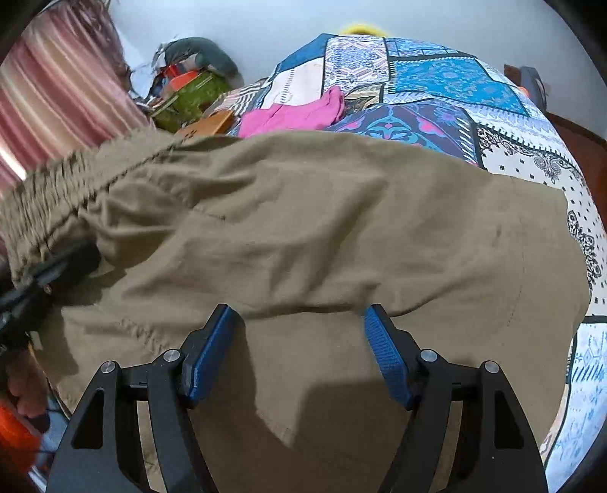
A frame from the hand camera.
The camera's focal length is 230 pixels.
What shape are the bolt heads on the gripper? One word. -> Round
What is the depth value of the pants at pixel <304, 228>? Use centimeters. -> 12.4 cm
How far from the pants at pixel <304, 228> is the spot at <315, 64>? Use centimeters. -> 61.0 cm
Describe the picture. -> A gripper with blue pads faces a khaki garment held up in front of a bed with blue and white patterned bedding, with a striped curtain at the left.
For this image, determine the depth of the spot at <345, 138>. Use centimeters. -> 14.7 cm
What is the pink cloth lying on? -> The patterned bedding
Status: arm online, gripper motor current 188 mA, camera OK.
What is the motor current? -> The gripper motor current is 188 mA.
